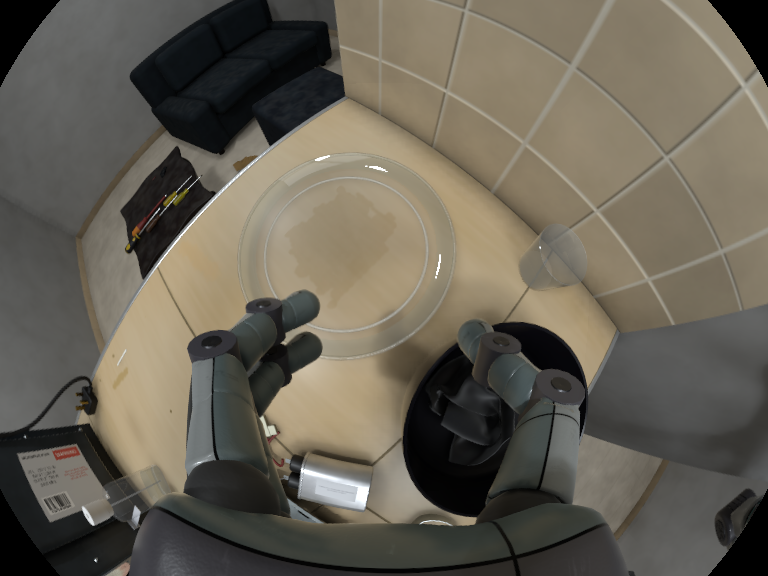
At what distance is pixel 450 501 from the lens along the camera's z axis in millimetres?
166

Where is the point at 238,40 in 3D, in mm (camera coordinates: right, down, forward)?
(-1075, -1829, 1083)

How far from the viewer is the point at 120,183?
1374 mm

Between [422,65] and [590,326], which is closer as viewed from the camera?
[422,65]

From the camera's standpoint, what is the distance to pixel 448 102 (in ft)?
0.76

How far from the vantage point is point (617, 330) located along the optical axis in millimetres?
265

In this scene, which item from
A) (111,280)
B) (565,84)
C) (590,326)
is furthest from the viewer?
(111,280)

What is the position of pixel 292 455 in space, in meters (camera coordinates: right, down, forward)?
(-0.100, 0.182, 0.232)

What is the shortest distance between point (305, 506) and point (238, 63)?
84.21 inches

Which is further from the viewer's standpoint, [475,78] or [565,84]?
[475,78]

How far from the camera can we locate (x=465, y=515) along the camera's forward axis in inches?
5.84

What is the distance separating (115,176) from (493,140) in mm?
2904

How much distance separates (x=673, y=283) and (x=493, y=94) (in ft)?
0.87

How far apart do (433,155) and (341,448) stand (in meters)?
0.37

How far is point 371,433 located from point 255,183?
1.105ft

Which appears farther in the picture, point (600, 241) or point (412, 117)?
point (412, 117)

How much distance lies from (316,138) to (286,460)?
0.40 m

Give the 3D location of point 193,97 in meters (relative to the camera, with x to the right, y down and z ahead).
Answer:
(-1.219, -1.219, 1.033)

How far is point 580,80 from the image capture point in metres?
0.11

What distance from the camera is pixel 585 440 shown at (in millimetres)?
1015

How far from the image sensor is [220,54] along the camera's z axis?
3.486ft

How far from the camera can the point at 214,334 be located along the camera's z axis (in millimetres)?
73

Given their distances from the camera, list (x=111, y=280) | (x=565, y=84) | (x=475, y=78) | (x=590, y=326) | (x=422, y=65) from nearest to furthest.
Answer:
1. (x=565, y=84)
2. (x=475, y=78)
3. (x=422, y=65)
4. (x=590, y=326)
5. (x=111, y=280)
